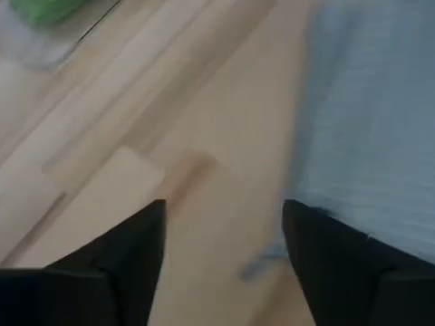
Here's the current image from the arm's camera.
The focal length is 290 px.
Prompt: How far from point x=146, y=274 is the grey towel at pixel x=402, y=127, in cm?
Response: ~17.9 centimeters

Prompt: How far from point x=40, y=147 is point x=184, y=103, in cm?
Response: ~11.4 centimeters

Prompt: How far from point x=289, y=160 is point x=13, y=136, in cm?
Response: ~20.9 centimeters

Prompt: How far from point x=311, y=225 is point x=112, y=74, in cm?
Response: ~20.4 centimeters

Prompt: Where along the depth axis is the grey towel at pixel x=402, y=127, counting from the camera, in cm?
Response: ~18.6 centimeters

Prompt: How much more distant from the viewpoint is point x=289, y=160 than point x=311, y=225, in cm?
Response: ~10.2 centimeters

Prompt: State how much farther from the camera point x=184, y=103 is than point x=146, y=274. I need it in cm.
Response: ~13.4 centimeters

